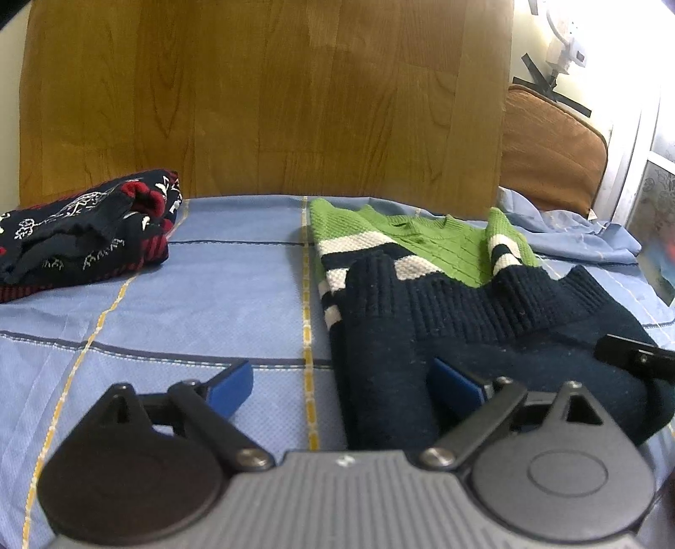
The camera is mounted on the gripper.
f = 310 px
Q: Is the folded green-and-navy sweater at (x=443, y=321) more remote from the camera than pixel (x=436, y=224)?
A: No
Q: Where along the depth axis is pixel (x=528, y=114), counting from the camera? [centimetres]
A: Somewhere near 37.2 cm.
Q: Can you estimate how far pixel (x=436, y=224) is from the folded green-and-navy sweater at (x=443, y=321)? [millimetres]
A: 245 mm
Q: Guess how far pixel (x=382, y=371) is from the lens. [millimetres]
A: Somewhere near 126 mm.
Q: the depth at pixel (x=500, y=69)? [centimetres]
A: Estimated at 33.0 cm.
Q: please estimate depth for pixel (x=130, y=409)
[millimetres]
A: Around 73 mm.
